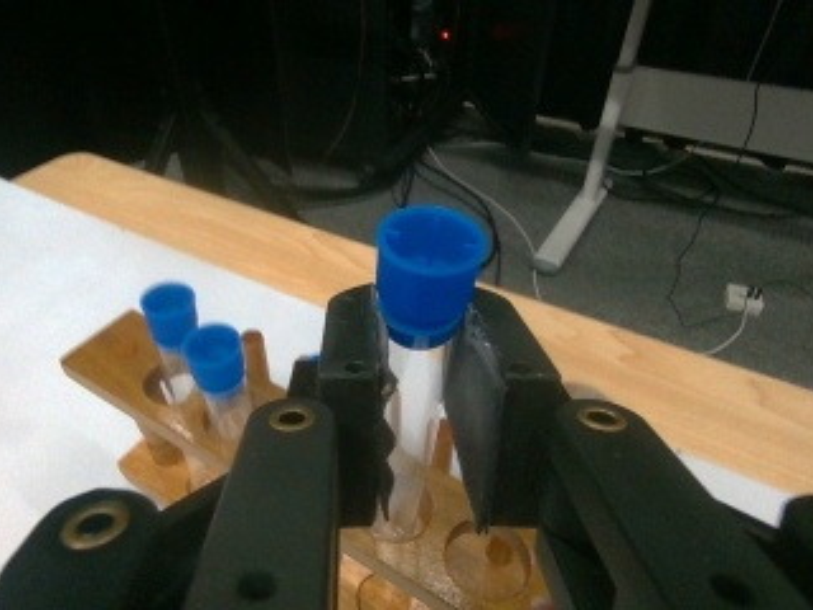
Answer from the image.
Does the blue cap seen at x=430, y=237 appear to the left or to the right of the blue-capped test tube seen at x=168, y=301 in the frame? Format: JSON -> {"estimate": "right"}
compared to the blue-capped test tube, is the blue cap seen at x=430, y=237 closer to or farther from the camera? Format: JSON -> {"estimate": "closer"}
Hey, quick question: would the blue cap seen at x=430, y=237 be too wide for the gripper if the fingers open to 3 cm? Format: JSON -> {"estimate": false}
